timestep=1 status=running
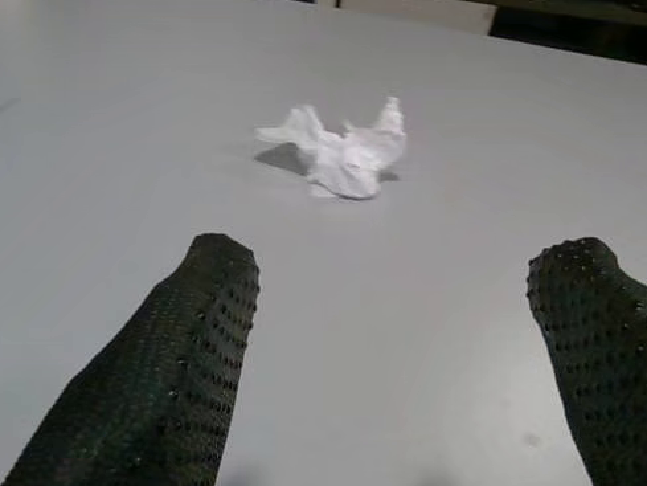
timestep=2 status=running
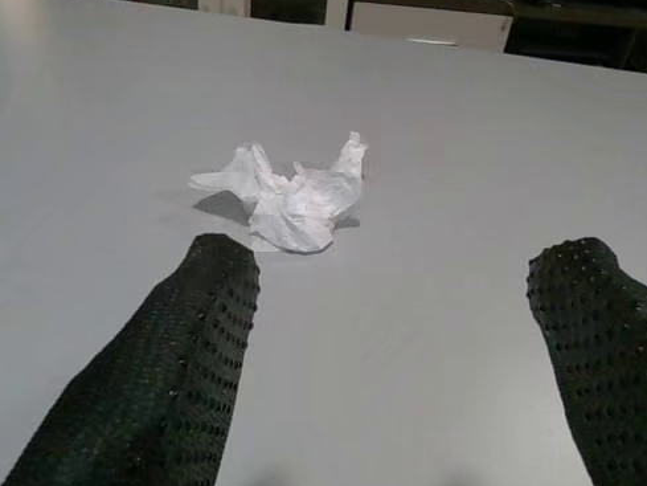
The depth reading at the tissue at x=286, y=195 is 11.5 in.
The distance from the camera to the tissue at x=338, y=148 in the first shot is 13.0 in.
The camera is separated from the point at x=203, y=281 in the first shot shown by 3.1 in.
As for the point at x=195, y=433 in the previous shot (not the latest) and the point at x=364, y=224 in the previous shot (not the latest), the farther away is the point at x=364, y=224 in the previous shot (not the latest).
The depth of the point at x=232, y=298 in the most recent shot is 3.3 in.
